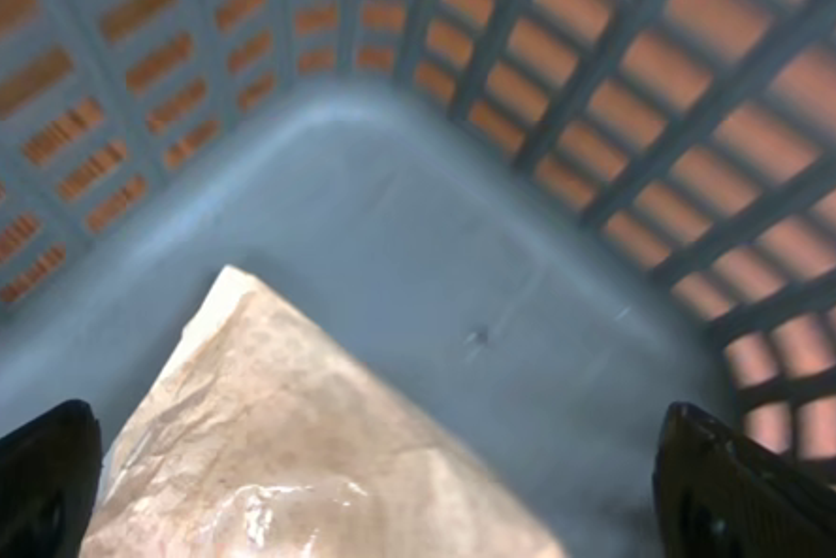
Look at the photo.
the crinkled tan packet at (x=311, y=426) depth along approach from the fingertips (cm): 9
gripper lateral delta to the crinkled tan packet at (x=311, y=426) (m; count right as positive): -0.02
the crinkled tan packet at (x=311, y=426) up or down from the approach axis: down
